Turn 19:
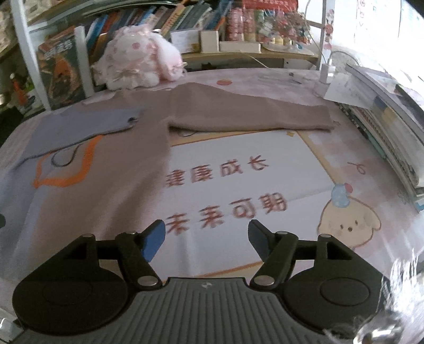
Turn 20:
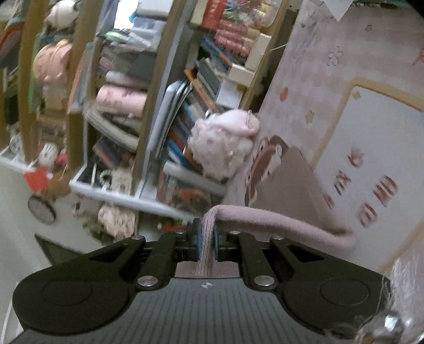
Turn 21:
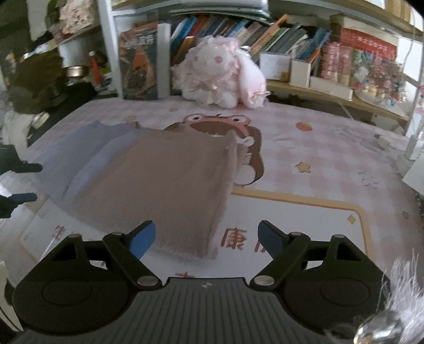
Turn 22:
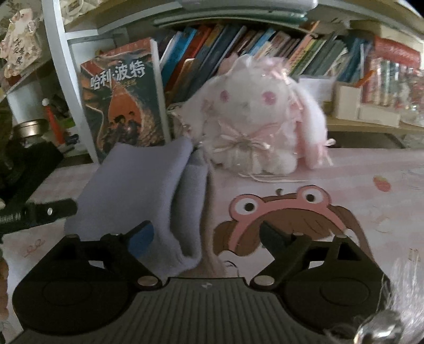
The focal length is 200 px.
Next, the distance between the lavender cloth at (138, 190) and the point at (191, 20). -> 298 millimeters
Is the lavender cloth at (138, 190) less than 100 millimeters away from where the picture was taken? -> no
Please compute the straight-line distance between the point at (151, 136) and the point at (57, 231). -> 242 millimeters
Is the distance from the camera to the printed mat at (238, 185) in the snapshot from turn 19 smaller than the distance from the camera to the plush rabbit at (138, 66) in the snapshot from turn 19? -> yes
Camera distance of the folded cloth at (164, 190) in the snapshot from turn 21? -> 256 millimeters
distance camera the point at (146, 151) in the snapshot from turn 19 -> 272 millimeters
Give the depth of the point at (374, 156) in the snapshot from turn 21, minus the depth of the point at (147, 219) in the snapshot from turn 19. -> 90 millimeters
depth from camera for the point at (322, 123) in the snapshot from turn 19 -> 301 millimeters
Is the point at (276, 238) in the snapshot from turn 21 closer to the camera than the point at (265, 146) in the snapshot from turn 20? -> yes
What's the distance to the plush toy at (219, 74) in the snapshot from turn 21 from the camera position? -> 398 millimeters
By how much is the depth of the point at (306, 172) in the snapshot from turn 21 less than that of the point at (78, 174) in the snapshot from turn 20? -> 482 millimeters
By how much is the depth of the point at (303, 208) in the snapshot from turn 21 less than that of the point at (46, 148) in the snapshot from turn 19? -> 79 millimeters
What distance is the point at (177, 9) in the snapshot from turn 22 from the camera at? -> 316 millimeters
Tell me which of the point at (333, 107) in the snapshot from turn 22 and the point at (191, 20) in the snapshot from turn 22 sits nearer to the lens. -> the point at (191, 20) in the snapshot from turn 22
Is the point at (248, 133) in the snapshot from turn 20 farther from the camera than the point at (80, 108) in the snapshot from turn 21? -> no
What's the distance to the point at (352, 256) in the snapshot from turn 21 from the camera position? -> 65 millimeters
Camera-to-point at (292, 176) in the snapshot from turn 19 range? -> 238 millimeters
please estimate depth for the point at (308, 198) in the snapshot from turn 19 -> 214 millimeters
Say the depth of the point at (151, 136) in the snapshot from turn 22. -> 337 millimeters
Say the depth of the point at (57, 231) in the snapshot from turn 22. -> 263 millimeters
